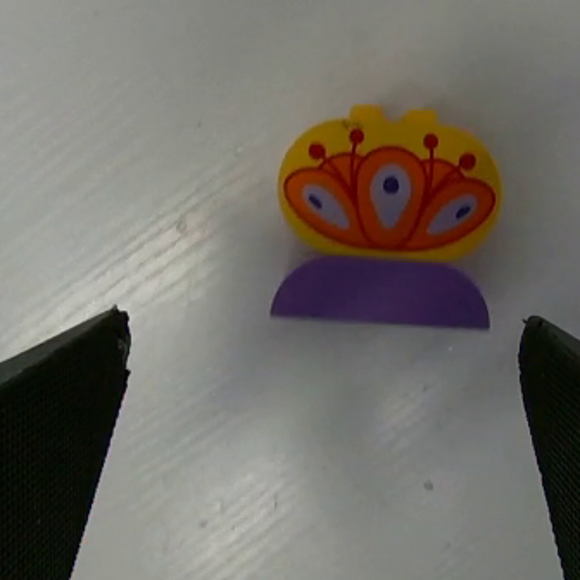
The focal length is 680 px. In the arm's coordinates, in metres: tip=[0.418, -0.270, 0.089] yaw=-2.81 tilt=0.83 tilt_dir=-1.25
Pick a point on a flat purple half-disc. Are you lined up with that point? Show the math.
Flat purple half-disc: pixel (380, 294)
Spot straight below the gripper: (326, 300)
Error right in the picture ≈ 0.015 m
Error up in the picture ≈ 0.001 m
Picture right, in the arm's axes = (cos(yaw), sin(yaw)) = (cos(-2.81), sin(-2.81)) = (-0.946, -0.326)
Picture up, in the arm's axes = (-sin(yaw), cos(yaw)) = (0.326, -0.946)
Move = error right × picture right + error up × picture up = 0.015 × (-0.946, -0.326) + 0.001 × (0.326, -0.946) = (-0.014, -0.006) m
Goal = tip + move = (0.418, -0.270) + (-0.014, -0.006) = (0.404, -0.276) m
Length of the move = √((-0.014)² + (-0.006)²) = 0.015 m
Lined up (within 0.02 m)? 0.015 < 0.02, so yes
